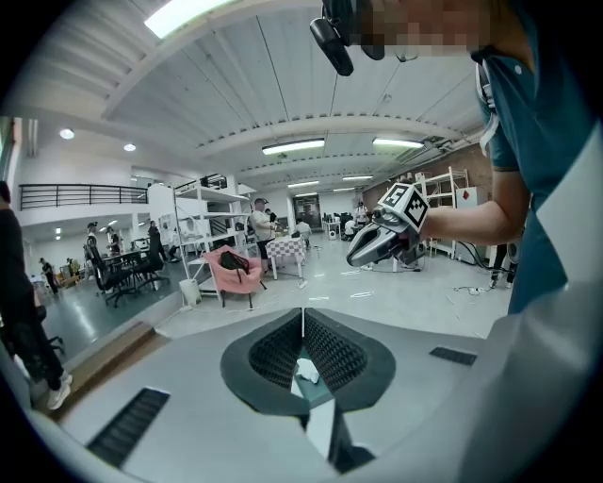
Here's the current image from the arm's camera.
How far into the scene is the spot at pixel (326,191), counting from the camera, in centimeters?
565.7 cm

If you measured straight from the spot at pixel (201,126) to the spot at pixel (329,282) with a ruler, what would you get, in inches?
150.0 in

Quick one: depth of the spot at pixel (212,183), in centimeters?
726.2 cm

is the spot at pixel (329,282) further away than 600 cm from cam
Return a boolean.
False

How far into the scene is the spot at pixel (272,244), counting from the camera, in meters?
2.895 m

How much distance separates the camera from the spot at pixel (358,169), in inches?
210.8 in

